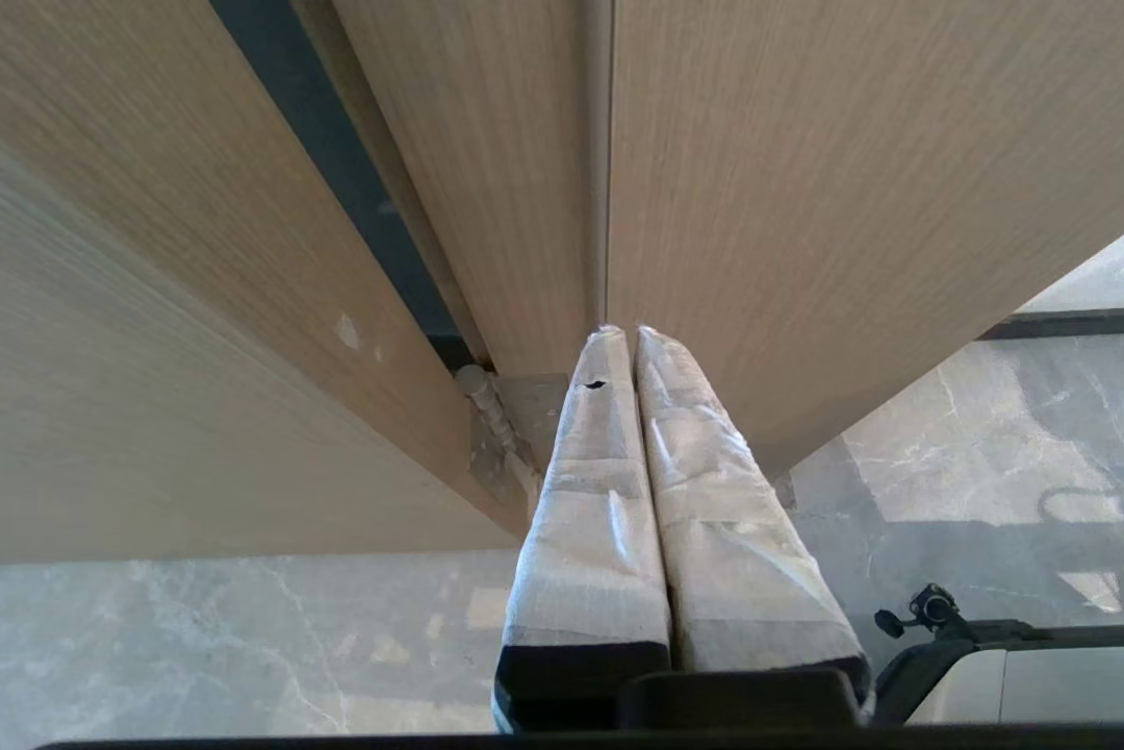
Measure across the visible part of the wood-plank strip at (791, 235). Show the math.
Actual span ~ 17.7 cm
Endpoints: (610, 235), (1120, 235)
Apparent span = 1120 - 610 = 510 px
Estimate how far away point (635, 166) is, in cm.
19.1
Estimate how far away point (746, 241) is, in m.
0.230
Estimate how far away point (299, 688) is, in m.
0.657
